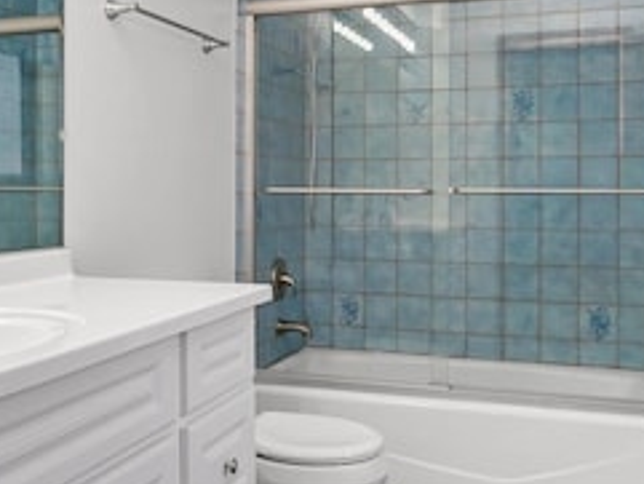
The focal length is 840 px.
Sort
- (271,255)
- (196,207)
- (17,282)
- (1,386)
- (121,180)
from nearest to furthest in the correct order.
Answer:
(1,386) → (17,282) → (121,180) → (196,207) → (271,255)

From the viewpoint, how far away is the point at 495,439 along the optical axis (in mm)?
2784

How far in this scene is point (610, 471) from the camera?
2673 mm

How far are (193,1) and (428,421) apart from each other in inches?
63.3

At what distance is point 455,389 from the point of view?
3081 mm

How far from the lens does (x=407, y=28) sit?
3468mm

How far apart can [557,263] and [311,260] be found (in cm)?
103

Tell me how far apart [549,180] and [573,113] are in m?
0.29

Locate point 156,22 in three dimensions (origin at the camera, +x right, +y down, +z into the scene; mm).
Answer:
(-505, -664, 2481)

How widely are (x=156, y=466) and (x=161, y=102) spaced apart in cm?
140

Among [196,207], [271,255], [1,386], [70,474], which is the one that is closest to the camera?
[1,386]

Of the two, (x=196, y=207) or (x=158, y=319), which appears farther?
(x=196, y=207)

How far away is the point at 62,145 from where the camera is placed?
2089 mm

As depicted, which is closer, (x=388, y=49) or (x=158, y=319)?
(x=158, y=319)

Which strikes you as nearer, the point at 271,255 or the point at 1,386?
the point at 1,386

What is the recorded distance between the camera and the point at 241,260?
10.3 feet

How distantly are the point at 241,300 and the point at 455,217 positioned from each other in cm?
200

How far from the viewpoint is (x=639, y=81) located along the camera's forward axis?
3292mm

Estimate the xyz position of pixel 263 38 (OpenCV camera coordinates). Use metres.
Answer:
(-0.23, -0.79, 3.19)

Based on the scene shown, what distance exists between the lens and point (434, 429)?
2859 millimetres

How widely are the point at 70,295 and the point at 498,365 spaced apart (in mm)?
2167

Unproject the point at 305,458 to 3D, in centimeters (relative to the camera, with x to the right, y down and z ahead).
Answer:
(-5, 57, 222)

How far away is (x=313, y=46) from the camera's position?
3.50 meters
